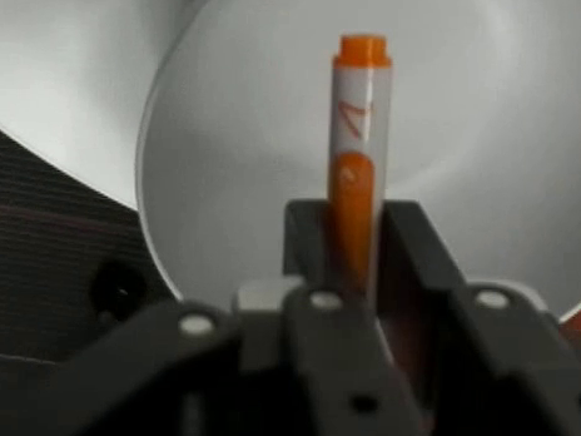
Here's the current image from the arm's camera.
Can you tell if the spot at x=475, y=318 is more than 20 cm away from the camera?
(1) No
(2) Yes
1
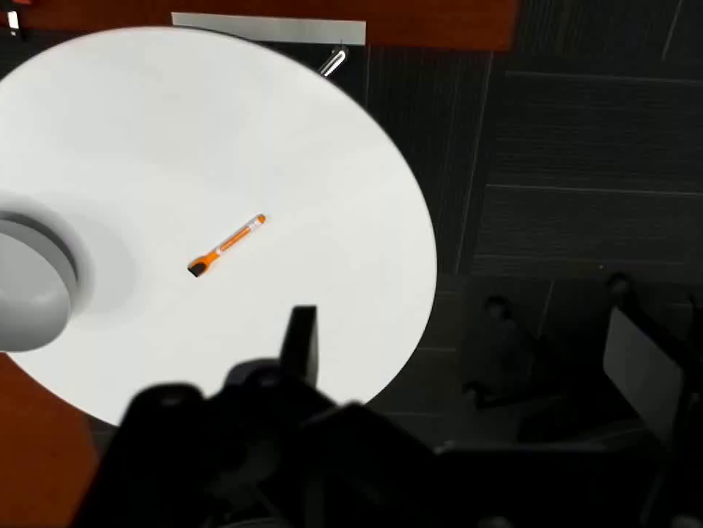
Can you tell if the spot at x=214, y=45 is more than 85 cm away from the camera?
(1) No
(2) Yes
1
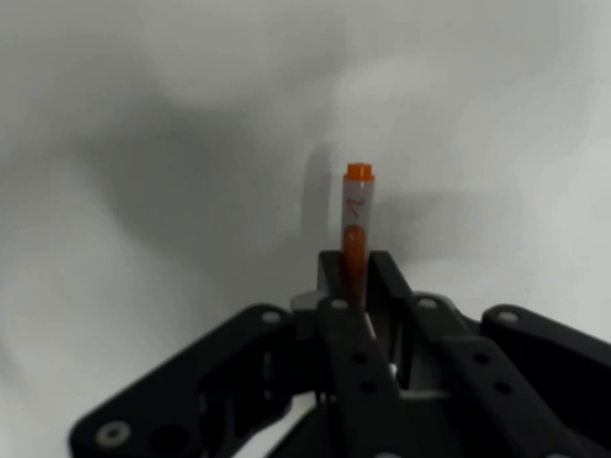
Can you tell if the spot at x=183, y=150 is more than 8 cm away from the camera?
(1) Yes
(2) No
1
